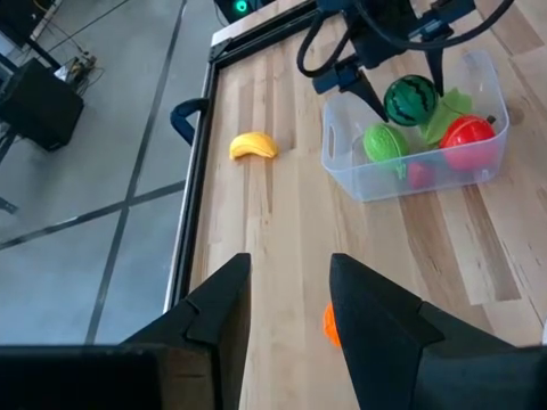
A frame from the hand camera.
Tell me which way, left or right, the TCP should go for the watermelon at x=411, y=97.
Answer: Right, no doubt.
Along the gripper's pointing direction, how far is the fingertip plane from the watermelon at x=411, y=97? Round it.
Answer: About 35 cm, forward only.
